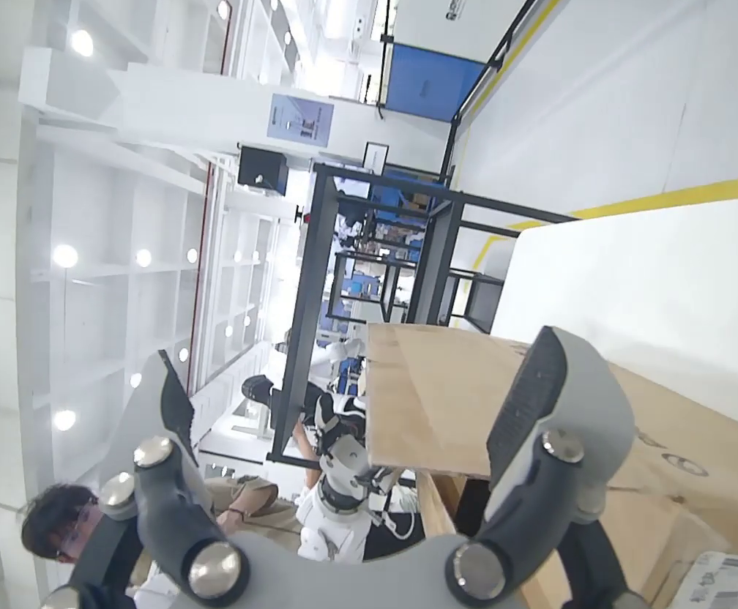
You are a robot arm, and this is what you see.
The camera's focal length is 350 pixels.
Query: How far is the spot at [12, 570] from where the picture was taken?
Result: The camera is 294.7cm from the spot at [12, 570].
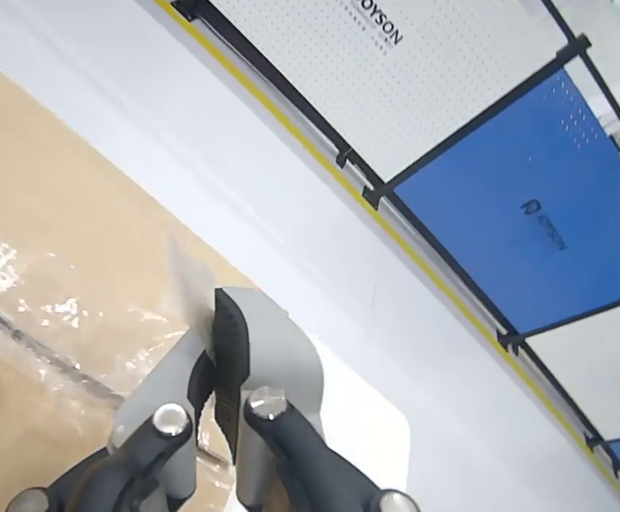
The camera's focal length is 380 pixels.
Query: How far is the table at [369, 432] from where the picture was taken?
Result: The camera is 50.8cm from the table at [369, 432].
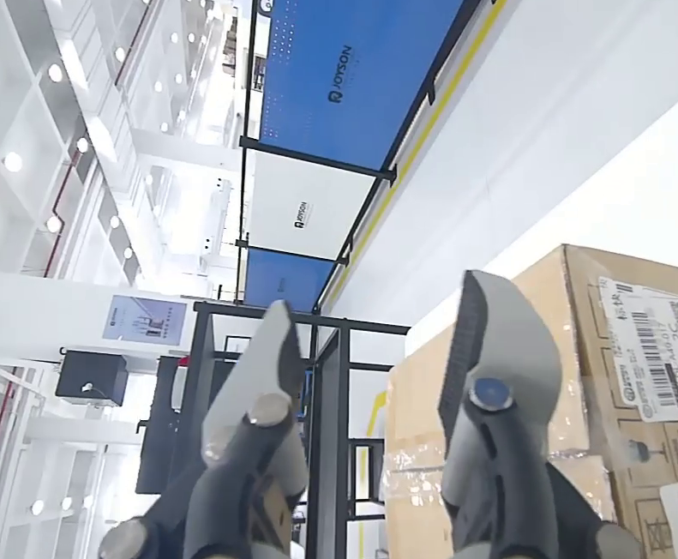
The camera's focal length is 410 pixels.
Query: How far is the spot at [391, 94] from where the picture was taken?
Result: The camera is 250.2cm from the spot at [391, 94].
